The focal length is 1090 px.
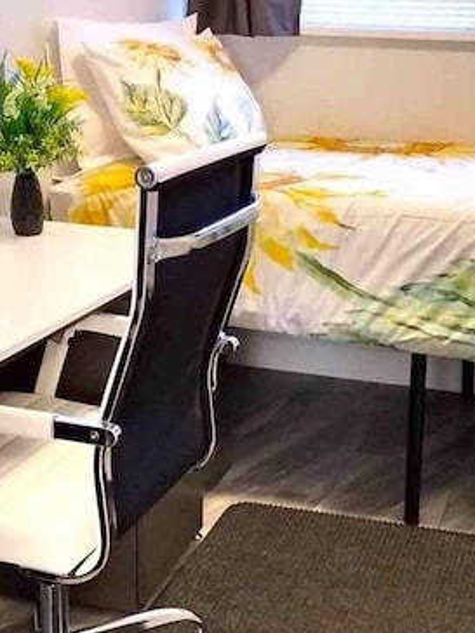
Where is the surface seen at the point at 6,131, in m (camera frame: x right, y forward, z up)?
(-0.50, 2.38, 0.40)

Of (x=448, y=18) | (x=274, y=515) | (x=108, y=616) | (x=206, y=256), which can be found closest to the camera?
(x=206, y=256)

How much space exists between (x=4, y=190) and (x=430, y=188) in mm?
1075

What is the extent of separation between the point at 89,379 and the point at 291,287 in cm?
63

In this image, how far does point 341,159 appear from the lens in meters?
3.20

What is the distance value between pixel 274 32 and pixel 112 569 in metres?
2.01

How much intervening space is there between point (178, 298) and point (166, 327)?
0.05m

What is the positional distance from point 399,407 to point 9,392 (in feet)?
5.40

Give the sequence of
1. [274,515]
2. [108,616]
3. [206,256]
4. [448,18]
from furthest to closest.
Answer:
[448,18], [274,515], [108,616], [206,256]

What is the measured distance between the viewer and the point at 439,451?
3228mm

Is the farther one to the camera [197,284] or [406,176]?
[406,176]

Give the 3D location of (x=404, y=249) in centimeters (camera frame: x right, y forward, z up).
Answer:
(40, 262, 16)

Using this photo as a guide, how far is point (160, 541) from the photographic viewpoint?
246 centimetres

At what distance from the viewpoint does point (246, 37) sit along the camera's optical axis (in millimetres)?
3754

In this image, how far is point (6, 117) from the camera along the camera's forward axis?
94.1 inches

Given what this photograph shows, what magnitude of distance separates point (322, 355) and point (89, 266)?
171 cm

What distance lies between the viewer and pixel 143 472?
1.76 meters

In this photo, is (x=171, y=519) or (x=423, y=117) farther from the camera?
(x=423, y=117)

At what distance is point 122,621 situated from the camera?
2.08m

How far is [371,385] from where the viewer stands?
12.2ft

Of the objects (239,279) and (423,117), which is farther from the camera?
(423,117)

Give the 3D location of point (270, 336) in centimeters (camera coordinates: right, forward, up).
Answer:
(12, 376, -7)

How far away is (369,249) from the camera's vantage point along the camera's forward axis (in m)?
2.65
